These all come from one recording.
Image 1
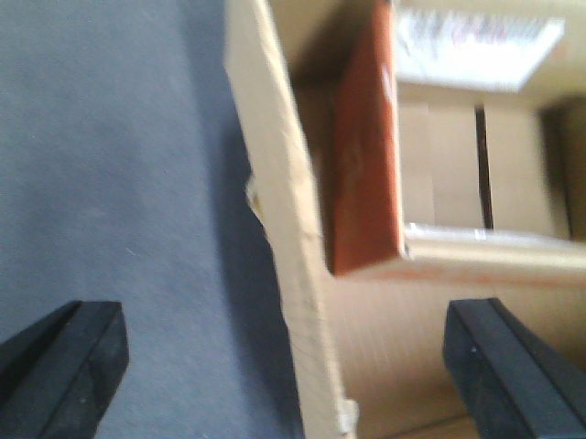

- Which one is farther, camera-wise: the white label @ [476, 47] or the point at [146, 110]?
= point at [146, 110]
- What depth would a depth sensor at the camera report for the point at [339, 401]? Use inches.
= 5.9
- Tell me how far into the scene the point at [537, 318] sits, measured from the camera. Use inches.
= 13.3
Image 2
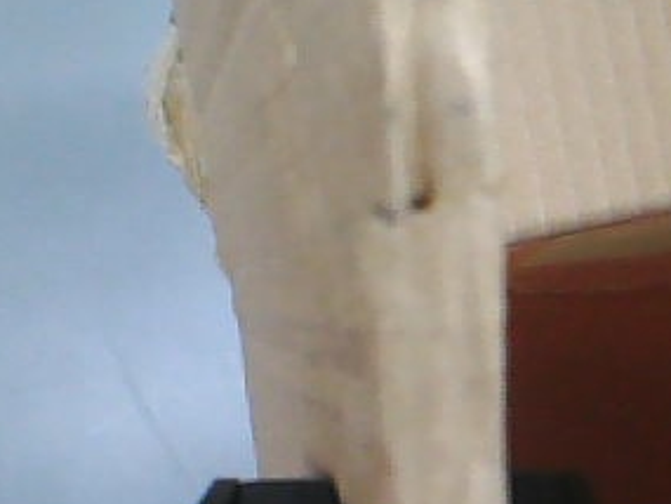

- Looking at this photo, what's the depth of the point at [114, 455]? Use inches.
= 44.9
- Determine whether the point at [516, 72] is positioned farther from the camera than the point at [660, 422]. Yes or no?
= yes
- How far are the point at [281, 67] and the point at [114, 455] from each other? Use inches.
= 41.8
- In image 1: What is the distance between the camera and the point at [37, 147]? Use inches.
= 13.4
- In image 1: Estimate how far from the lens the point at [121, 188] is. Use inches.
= 13.4
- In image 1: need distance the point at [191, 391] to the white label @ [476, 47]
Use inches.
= 11.7
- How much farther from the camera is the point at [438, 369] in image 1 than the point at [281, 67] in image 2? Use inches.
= 7.9
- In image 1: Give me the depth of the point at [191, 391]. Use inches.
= 12.4
